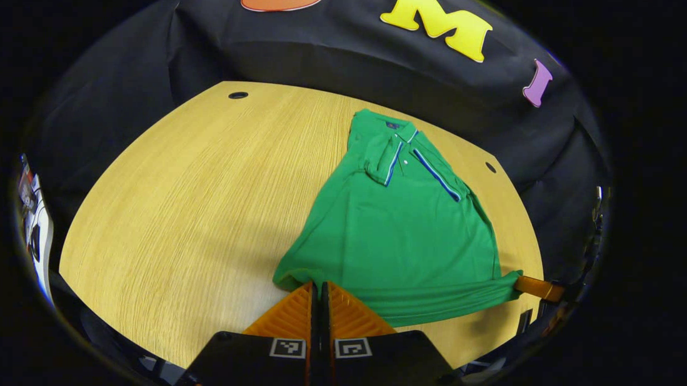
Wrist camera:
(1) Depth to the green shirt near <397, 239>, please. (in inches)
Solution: 9.5 inches
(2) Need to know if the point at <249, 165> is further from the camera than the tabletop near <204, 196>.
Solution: yes
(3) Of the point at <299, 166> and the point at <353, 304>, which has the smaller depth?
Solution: the point at <353, 304>
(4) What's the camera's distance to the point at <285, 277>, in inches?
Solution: 6.6 inches
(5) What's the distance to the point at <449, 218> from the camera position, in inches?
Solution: 11.5 inches
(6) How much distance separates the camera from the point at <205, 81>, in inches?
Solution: 18.7 inches
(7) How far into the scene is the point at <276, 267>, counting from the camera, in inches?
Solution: 7.2 inches
